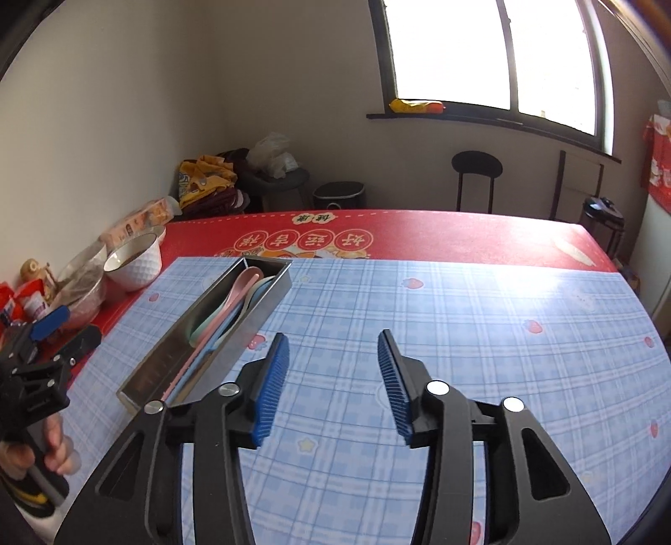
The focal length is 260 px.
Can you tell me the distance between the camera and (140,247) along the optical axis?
495mm

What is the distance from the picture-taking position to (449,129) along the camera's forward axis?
0.960 m

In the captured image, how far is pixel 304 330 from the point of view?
0.311 metres

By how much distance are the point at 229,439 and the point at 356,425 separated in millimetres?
181

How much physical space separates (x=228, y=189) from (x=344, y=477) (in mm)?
948

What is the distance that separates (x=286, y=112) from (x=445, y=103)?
79.6 cm

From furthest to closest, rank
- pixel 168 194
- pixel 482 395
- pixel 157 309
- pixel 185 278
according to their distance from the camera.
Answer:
pixel 168 194, pixel 185 278, pixel 157 309, pixel 482 395

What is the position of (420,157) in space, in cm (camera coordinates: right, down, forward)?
(42.3, -57.4, 107.6)

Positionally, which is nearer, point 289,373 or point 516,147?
point 289,373

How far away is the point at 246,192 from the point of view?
1.008 m

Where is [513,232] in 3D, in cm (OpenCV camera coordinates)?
(37.5, -9.4, 42.9)

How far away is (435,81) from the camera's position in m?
0.940

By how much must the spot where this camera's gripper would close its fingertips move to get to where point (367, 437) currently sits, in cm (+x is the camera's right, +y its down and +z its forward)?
(3.1, 10.3, 6.7)

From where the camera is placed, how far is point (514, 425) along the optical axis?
0.051 metres

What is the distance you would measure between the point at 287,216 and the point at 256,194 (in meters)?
0.518

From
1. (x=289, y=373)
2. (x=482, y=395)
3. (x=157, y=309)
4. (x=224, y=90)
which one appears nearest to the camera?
(x=482, y=395)

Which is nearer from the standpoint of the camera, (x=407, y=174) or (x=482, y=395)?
(x=482, y=395)

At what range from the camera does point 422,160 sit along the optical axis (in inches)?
42.63

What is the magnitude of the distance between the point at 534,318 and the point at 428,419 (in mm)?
308

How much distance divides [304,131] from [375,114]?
35.4cm

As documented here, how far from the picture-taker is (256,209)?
1.102 meters

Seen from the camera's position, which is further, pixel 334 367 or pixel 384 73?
pixel 384 73

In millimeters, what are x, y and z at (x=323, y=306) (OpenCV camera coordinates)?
(-9, 36, 342)

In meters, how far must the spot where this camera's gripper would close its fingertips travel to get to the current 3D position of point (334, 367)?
0.145

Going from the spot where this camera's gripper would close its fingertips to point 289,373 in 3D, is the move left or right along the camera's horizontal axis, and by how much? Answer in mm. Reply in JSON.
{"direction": "left", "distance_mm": 45}

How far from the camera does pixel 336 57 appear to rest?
0.871 metres

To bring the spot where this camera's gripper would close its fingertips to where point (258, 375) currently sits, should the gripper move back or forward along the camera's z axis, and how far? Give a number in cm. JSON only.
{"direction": "back", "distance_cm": 4.3}
